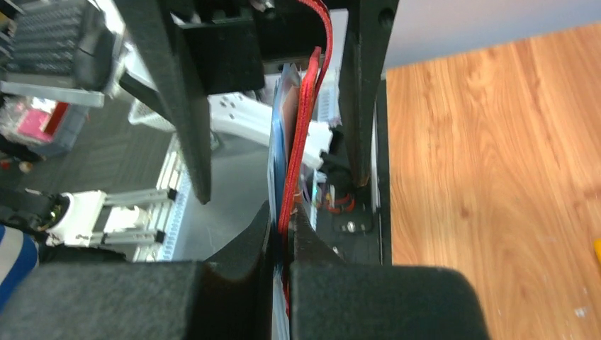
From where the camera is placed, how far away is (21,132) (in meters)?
2.761

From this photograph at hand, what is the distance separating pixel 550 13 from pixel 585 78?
152mm

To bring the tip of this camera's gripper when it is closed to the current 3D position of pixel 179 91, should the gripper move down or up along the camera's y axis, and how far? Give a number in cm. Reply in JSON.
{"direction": "up", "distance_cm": 5.4}

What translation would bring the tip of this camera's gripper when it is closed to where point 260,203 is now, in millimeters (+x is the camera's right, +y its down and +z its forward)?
(-74, 56, 505)

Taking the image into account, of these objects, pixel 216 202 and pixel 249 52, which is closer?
pixel 249 52

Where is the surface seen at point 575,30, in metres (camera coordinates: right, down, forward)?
(0.498, -0.248, 0.543)

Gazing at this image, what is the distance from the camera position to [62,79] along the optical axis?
50.3 centimetres

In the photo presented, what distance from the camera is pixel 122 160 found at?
2.477 metres

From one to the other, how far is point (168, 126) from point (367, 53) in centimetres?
82.2

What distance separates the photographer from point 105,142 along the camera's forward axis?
273.9 centimetres

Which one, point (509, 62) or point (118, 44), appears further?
point (509, 62)

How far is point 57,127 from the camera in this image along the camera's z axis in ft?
9.561

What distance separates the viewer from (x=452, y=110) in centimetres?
56.9

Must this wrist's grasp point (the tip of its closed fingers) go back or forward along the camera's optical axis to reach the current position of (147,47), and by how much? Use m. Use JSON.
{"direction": "back", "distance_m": 0.019}

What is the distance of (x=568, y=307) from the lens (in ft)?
1.250

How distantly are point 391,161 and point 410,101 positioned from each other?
5.56 inches

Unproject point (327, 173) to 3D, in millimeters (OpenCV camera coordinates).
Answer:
(46, 9, 480)

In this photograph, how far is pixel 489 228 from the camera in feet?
1.498

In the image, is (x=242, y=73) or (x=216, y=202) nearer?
(x=242, y=73)

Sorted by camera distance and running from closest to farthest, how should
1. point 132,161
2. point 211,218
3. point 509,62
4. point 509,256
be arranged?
point 509,256 → point 509,62 → point 211,218 → point 132,161

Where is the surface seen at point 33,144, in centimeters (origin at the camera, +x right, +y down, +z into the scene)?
(-256.7, -22.8, 293.3)

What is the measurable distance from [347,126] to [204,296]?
5.50 inches

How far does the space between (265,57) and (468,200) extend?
445 mm

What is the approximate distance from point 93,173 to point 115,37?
8.465ft

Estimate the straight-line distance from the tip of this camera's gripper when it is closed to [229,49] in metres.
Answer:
0.087

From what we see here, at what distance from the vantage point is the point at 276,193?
10.8 cm

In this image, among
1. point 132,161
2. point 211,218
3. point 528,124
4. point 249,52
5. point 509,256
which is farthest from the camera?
point 132,161
